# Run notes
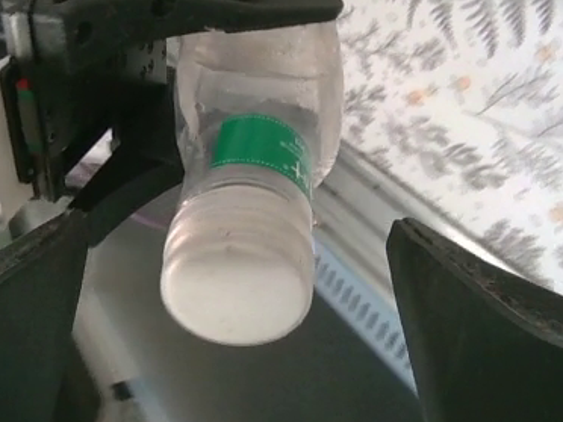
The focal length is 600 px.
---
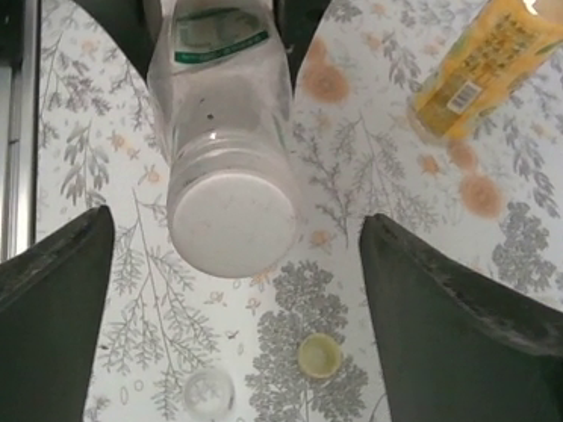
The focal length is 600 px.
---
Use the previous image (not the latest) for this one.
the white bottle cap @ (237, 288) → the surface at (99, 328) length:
864 millimeters
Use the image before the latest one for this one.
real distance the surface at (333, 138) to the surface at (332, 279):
337 millimeters
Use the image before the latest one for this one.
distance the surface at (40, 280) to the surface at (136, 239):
724 millimeters
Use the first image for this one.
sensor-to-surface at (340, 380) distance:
540 millimeters
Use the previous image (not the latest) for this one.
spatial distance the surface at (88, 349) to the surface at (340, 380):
591 millimeters
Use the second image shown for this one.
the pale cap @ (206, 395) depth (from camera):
420 millimeters
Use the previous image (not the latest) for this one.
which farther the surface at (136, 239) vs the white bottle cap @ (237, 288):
the surface at (136, 239)
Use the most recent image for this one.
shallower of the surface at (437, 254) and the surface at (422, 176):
the surface at (437, 254)
